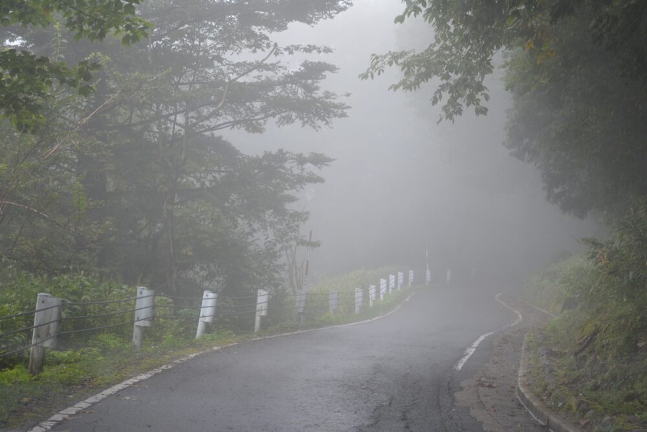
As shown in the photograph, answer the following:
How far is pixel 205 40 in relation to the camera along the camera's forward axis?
773 inches

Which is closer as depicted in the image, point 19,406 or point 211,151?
point 19,406

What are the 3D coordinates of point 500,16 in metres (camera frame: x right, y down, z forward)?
(2.85, -3.21, 10.32)

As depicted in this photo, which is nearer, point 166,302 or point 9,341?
point 9,341

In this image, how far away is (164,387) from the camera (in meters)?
7.45

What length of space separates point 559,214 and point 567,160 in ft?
103

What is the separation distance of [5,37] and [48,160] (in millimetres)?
4803

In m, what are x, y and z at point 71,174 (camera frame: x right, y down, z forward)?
(-5.90, -0.96, 15.00)

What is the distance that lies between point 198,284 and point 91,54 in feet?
31.3

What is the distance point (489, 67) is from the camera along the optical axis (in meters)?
12.4

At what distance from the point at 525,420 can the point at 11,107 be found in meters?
7.41

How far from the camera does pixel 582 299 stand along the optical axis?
16.4 m

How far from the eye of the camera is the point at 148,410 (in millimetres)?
6289

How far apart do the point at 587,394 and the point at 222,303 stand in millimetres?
11807

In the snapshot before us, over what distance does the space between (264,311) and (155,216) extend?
545 centimetres

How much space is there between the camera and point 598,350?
9953 millimetres

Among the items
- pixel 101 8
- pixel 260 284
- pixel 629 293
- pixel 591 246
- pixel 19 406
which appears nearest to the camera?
pixel 19 406

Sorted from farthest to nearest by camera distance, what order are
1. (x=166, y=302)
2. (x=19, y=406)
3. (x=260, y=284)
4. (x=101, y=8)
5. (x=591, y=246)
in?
(x=260, y=284)
(x=166, y=302)
(x=591, y=246)
(x=101, y=8)
(x=19, y=406)

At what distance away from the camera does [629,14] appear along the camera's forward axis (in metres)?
7.56

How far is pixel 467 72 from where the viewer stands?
1223cm

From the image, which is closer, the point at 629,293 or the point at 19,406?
the point at 19,406

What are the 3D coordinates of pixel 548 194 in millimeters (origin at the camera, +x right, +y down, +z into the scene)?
(8355, -781, 23812)

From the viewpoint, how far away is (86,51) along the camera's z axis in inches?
671
